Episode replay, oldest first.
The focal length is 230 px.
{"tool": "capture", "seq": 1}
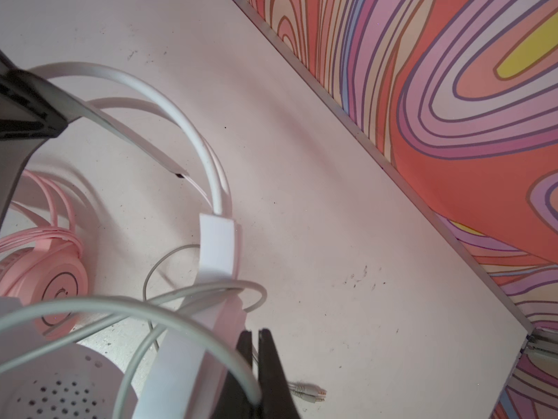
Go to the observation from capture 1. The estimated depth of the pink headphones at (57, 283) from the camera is 228 millimeters.
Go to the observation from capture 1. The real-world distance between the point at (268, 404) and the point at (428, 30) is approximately 411 millimeters.
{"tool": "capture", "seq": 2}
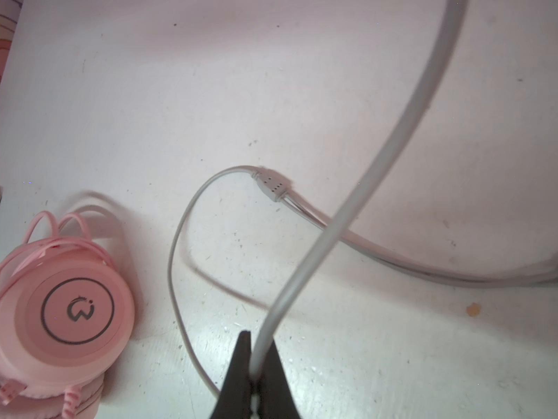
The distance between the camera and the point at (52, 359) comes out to 151 millimeters.
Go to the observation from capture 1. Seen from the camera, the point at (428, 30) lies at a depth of 317 millimeters.
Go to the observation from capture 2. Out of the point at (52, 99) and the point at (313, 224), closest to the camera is the point at (313, 224).
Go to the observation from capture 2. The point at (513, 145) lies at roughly 151 millimeters from the camera.
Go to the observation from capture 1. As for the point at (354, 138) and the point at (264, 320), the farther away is the point at (354, 138).
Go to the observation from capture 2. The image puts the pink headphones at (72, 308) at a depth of 176 millimeters.
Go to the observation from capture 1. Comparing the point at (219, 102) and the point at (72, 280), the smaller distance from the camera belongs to the point at (72, 280).
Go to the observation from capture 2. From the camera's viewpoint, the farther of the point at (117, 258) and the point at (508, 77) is the point at (117, 258).
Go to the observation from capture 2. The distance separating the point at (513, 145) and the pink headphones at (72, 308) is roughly 325 millimeters.
